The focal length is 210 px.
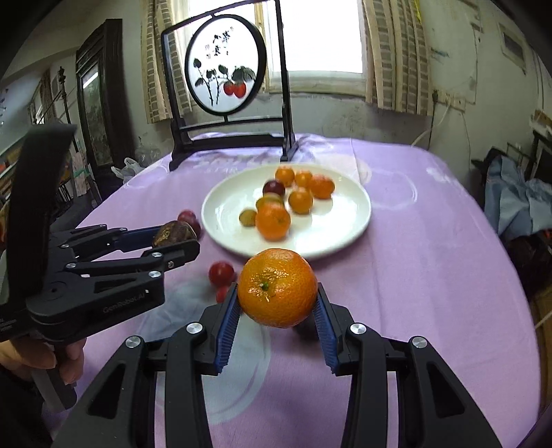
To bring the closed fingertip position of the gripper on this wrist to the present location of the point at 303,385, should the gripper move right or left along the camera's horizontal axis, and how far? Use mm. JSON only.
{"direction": "right", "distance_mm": 22}

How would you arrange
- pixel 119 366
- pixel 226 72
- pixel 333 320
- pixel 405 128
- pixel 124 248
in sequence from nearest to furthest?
pixel 119 366 → pixel 333 320 → pixel 124 248 → pixel 226 72 → pixel 405 128

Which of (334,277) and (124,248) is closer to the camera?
(124,248)

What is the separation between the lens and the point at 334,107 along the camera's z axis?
93.3cm

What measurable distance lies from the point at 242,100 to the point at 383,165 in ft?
1.222

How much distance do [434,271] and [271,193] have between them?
0.829ft

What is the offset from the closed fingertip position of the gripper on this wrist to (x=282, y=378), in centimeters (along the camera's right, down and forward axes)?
(0.4, 9.0, 2.7)

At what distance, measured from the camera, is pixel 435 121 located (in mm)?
758

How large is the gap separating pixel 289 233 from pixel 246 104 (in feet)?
1.160

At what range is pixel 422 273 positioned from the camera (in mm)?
218

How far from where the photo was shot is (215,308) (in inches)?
3.62

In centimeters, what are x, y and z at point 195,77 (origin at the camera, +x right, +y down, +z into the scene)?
(-23.6, -45.7, 46.0)

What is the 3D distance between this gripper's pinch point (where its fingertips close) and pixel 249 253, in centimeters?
10.6

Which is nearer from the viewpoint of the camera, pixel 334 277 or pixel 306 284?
pixel 306 284

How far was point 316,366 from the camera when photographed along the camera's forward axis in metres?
0.161

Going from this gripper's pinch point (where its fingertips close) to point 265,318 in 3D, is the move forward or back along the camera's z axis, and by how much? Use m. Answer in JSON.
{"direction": "back", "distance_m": 0.031}

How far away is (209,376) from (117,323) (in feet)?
0.388

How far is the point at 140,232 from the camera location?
0.164 meters

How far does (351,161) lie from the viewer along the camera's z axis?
0.449 meters

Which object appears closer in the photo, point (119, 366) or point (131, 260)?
point (119, 366)

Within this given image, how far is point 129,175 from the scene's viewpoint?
1.065 m

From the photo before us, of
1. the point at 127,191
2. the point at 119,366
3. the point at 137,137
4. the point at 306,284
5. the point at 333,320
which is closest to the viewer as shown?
the point at 119,366

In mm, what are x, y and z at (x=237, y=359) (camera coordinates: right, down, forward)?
(-37, 117, 172)

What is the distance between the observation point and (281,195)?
0.340m

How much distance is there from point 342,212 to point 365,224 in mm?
69

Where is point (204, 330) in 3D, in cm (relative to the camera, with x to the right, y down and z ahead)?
(-2.8, 3.7, 7.3)

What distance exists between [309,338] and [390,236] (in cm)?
18.6
